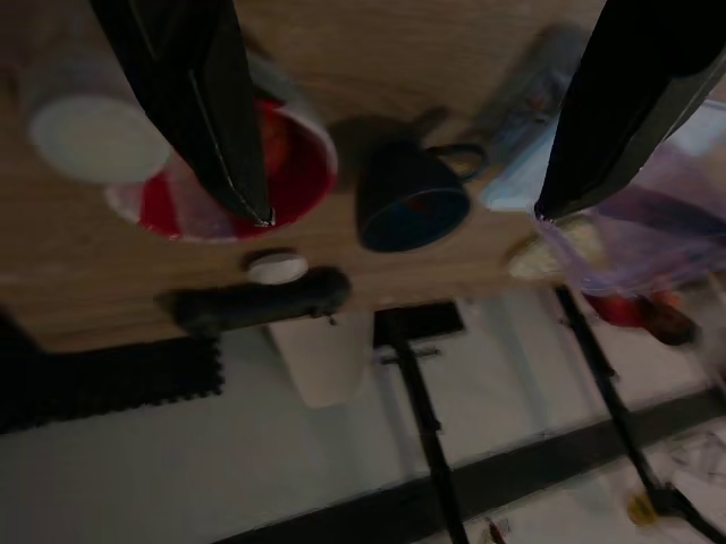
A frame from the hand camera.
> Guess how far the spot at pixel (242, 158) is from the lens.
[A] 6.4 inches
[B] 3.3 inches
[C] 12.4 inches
B
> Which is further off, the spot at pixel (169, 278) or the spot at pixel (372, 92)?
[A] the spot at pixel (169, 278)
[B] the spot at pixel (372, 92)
A
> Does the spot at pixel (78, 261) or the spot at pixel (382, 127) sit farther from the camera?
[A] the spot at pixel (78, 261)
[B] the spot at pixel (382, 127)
A
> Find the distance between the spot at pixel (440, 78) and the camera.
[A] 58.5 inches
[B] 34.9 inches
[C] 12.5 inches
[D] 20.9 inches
C
